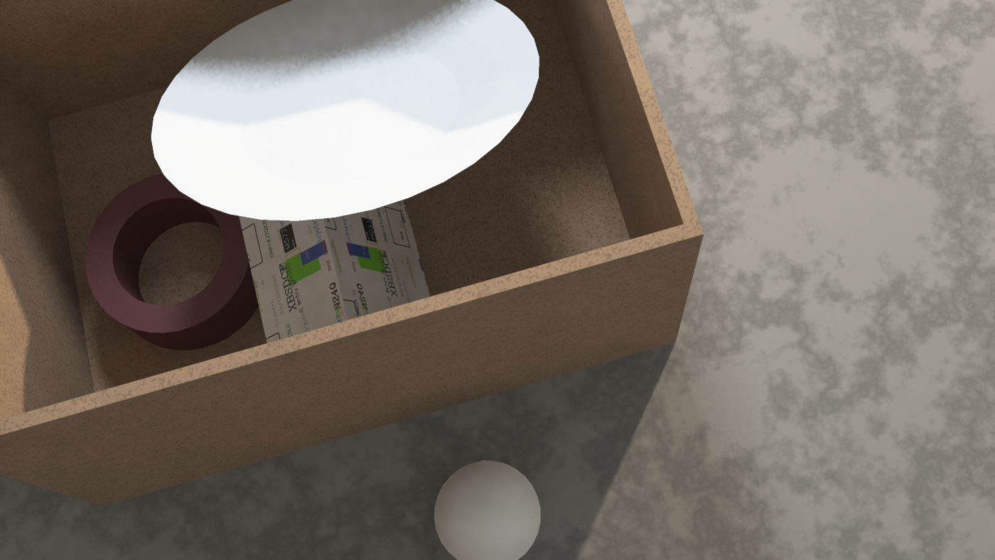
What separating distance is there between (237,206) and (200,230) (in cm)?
22.3

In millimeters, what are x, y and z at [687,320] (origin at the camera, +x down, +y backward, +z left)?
(28, -814, -129)

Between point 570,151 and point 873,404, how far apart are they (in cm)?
26.9

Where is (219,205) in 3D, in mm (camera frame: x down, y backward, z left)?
(-40, -648, 149)

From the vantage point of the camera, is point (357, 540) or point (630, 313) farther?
point (357, 540)

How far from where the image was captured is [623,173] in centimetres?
77.1

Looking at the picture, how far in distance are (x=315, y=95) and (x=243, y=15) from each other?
137mm

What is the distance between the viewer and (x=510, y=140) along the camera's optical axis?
0.86m

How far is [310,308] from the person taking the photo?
28.68 inches

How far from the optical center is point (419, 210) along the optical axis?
0.85m

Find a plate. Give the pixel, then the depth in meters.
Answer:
[343, 104], 0.726 meters

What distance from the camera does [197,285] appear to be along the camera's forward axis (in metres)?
0.85

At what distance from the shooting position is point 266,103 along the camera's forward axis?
29.14 inches

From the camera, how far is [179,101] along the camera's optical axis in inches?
28.75

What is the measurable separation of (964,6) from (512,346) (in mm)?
436

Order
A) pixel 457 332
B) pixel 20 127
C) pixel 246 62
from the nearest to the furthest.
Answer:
pixel 457 332 < pixel 246 62 < pixel 20 127

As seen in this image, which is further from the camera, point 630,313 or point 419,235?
point 419,235

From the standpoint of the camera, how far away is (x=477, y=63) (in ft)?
2.38
